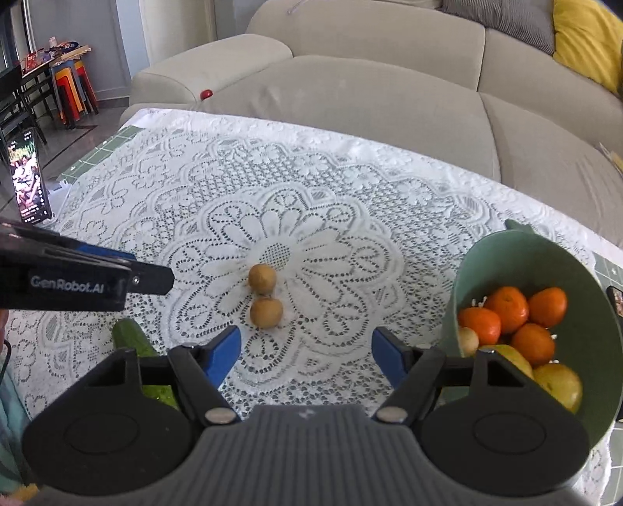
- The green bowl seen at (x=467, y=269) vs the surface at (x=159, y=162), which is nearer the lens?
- the green bowl seen at (x=467, y=269)
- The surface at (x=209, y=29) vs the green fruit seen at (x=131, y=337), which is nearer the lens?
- the green fruit seen at (x=131, y=337)
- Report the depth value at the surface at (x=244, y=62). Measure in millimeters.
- about 783 mm
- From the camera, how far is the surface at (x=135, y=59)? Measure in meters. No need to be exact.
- about 1.53 m
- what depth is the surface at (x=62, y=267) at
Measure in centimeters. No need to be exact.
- about 8 cm
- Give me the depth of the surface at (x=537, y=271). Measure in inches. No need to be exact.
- about 8 in
